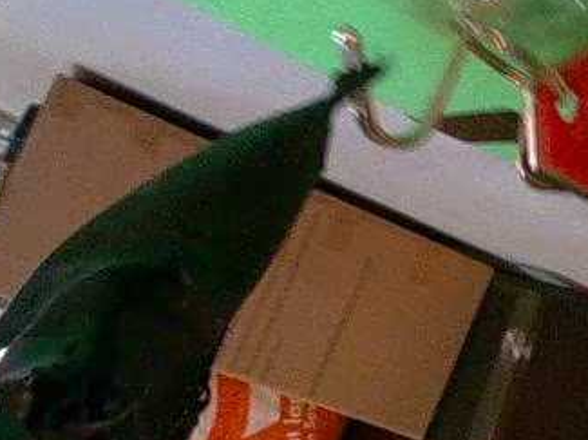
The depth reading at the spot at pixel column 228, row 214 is 82 mm.
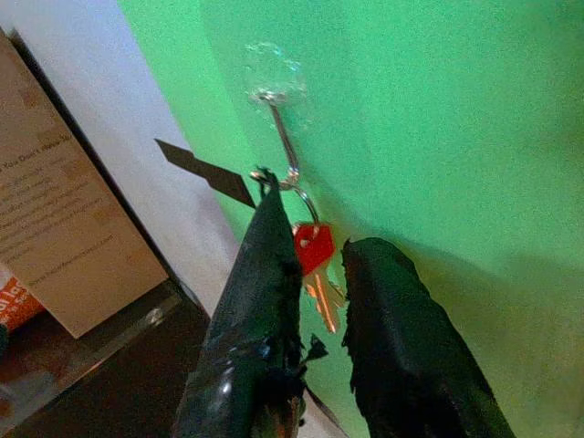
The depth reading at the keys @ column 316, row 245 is 119 mm.
